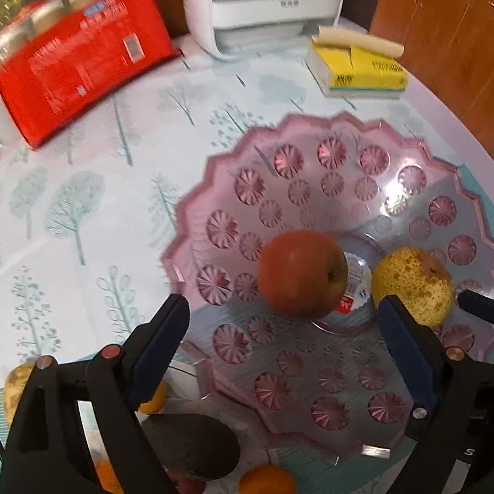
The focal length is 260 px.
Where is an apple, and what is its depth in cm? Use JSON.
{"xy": [302, 266], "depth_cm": 16.9}
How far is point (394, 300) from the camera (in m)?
0.10
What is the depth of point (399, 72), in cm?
31.3
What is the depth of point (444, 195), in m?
0.22
